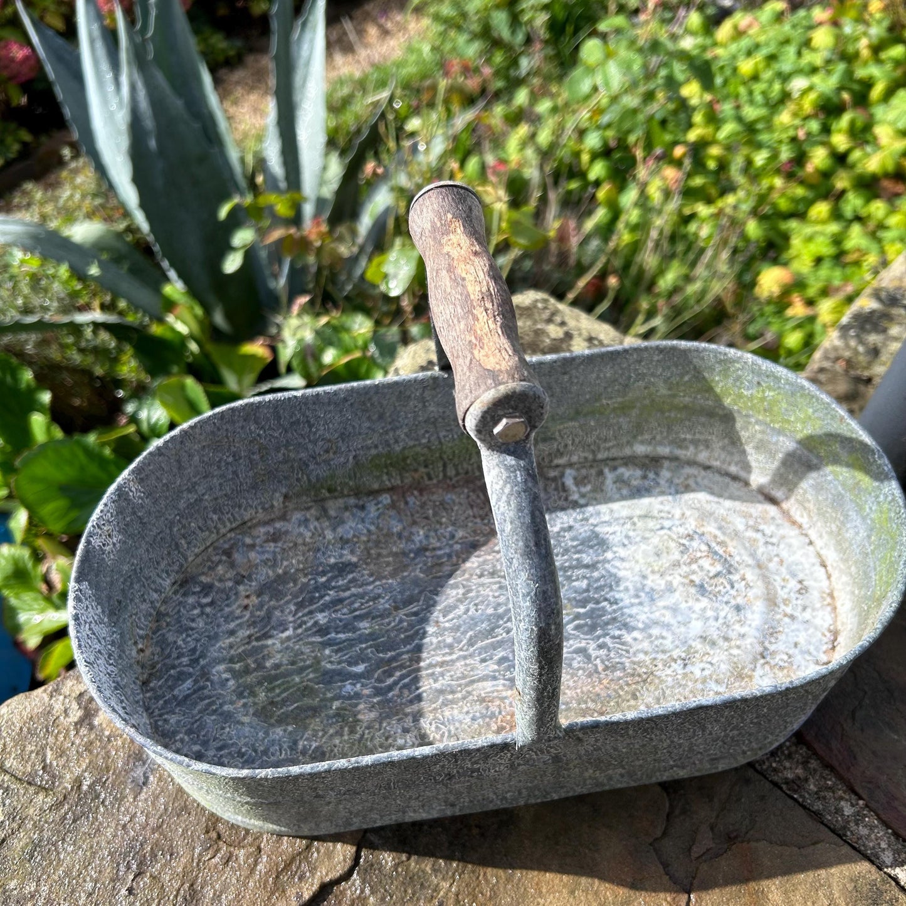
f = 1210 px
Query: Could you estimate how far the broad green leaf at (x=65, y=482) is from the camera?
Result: approx. 71.6 cm
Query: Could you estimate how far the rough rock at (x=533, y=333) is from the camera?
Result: approx. 78.2 cm
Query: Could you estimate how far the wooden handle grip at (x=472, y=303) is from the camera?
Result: approx. 52.1 cm
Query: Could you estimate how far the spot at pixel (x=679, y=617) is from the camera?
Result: approx. 66.2 cm
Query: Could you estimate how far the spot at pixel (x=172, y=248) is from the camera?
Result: approx. 81.4 cm
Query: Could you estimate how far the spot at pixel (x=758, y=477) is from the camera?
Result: approx. 71.0 cm
